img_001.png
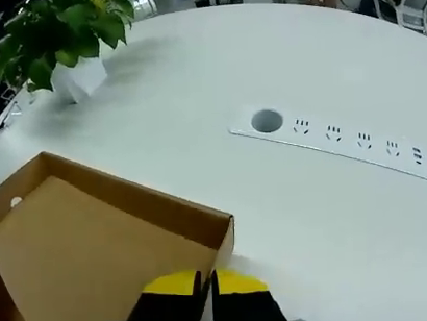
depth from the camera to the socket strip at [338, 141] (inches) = 9.1
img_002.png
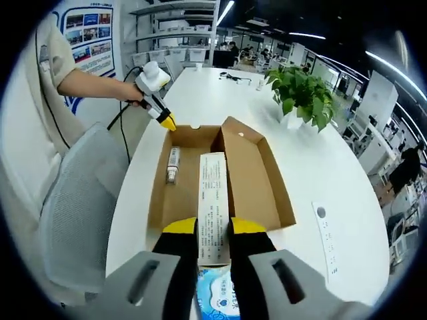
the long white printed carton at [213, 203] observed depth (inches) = 4.8
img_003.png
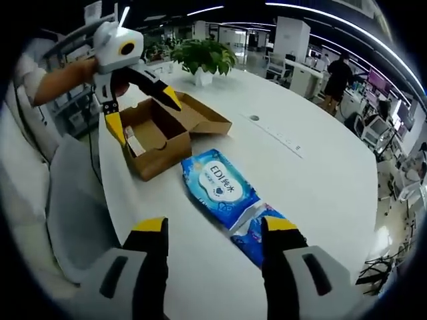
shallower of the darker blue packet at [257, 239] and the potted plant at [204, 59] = darker blue packet
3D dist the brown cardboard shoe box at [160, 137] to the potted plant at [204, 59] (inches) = 19.7
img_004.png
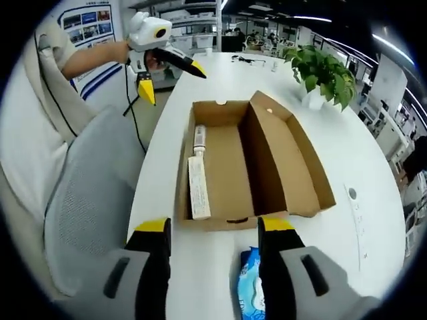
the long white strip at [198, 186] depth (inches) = 8.9
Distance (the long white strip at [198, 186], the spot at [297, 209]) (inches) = 6.5
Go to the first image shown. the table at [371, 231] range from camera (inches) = 6.5
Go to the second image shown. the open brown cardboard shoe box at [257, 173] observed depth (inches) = 14.7
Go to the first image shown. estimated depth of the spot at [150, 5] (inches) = 154.9
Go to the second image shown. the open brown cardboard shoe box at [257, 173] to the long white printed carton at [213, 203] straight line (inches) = 10.9
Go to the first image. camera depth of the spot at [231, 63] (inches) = 15.0
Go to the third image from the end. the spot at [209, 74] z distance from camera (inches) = 45.9
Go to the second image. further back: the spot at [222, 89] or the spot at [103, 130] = spot at [222, 89]
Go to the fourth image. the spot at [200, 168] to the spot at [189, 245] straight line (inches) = 5.8
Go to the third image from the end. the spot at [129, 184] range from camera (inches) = 13.4
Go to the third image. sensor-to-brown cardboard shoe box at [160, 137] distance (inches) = 17.7
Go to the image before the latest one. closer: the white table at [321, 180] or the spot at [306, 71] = white table at [321, 180]
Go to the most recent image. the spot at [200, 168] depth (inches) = 9.8
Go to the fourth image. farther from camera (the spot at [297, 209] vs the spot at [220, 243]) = spot at [220, 243]
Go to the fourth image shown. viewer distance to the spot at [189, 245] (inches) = 8.6
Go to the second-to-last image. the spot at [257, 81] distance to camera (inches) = 35.1
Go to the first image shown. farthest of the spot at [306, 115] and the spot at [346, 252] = spot at [306, 115]
